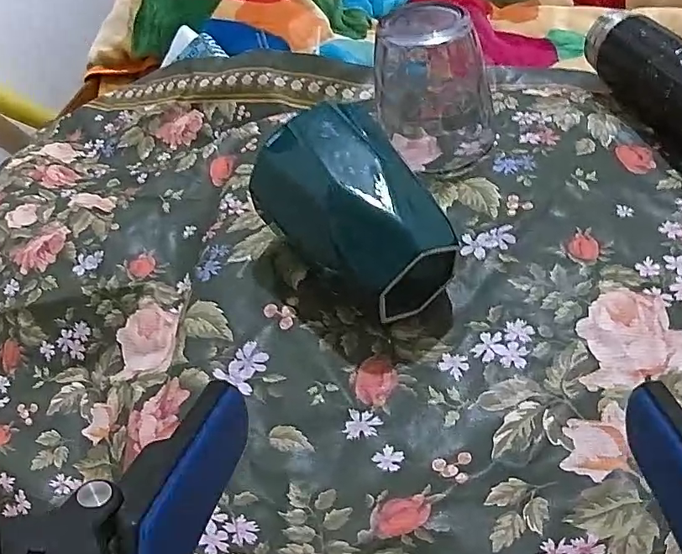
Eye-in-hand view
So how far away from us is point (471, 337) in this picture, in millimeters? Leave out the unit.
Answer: 221
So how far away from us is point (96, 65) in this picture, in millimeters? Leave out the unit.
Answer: 704
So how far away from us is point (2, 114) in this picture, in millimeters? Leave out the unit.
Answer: 1099
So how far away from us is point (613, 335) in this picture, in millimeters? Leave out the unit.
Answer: 204
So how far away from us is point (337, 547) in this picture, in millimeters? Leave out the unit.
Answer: 170
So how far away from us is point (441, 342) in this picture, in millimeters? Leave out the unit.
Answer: 223
